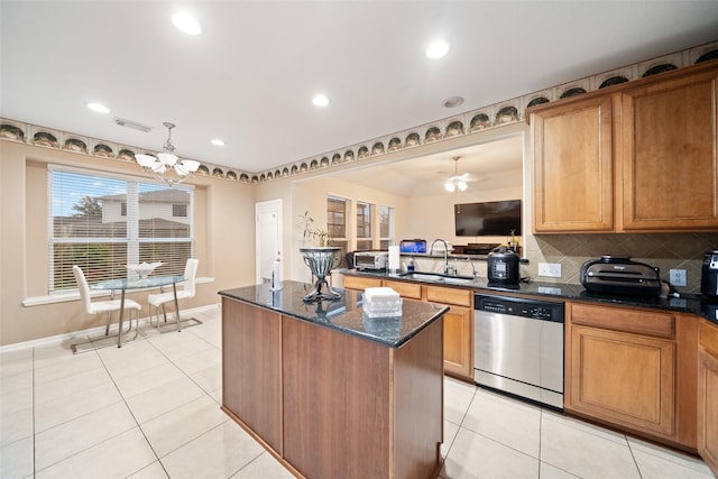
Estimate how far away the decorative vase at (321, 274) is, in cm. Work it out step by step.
Opposite edges: (320, 246), (320, 300)
Physical span ≈ 35.0 cm
Span in pixels = 300 - 246 = 54 px
Focal length ≈ 260 px
Depth = focal length * physical span / span in pixels = 260 * 35.0 / 54 = 168.5 cm
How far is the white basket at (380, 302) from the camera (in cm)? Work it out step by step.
Opposite edges: (362, 302), (402, 302)
Physical span ≈ 21.5 cm
Span in pixels = 402 - 362 = 40 px
Depth = focal length * physical span / span in pixels = 260 * 21.5 / 40 = 139.8 cm
